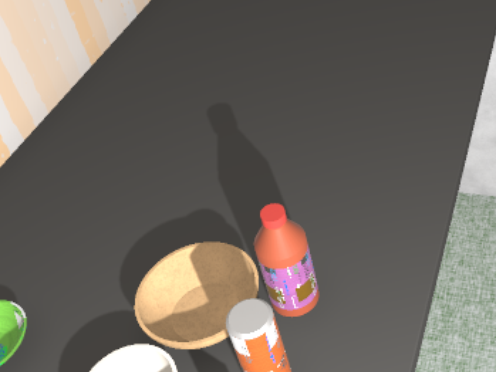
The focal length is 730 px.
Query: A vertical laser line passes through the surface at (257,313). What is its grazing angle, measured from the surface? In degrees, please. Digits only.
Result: 90
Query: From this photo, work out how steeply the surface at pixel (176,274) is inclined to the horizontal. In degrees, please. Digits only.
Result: 54
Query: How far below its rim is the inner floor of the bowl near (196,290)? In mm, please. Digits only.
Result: 46
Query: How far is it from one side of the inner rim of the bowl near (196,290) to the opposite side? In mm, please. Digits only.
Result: 153
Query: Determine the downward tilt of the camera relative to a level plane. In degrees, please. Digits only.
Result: 42
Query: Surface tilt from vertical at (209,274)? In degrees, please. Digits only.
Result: 44
